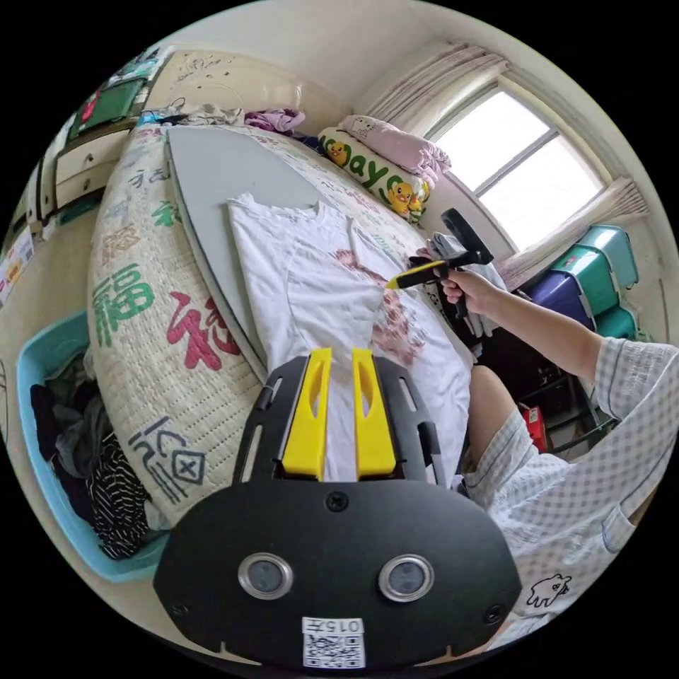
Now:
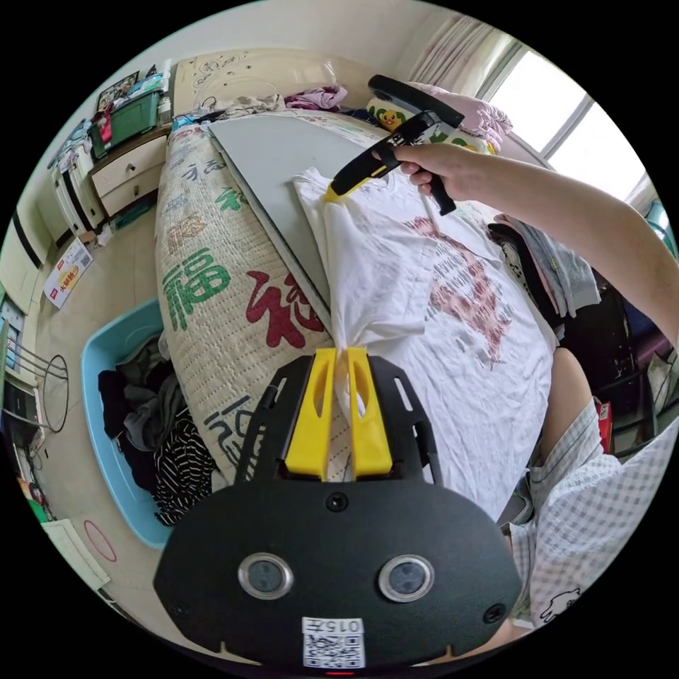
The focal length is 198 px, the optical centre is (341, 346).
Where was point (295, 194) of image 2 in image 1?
[227, 217]
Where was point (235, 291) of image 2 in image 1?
[158, 311]
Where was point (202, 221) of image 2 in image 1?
[136, 234]
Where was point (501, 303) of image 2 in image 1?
[415, 328]
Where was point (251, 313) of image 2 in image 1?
[171, 334]
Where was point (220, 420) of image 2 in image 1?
[143, 440]
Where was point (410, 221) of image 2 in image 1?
[332, 253]
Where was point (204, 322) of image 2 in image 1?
[127, 340]
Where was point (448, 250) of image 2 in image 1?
[365, 281]
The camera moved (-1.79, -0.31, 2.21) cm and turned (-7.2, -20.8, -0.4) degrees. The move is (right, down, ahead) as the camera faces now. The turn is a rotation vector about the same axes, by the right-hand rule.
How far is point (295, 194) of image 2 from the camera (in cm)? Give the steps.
Same point in image 1: (227, 217)
Lens distortion: too large to triangulate
Depth: about 32.6 cm
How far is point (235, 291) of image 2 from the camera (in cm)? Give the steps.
Same point in image 1: (158, 311)
Lens distortion: too large to triangulate
Depth: about 24.5 cm
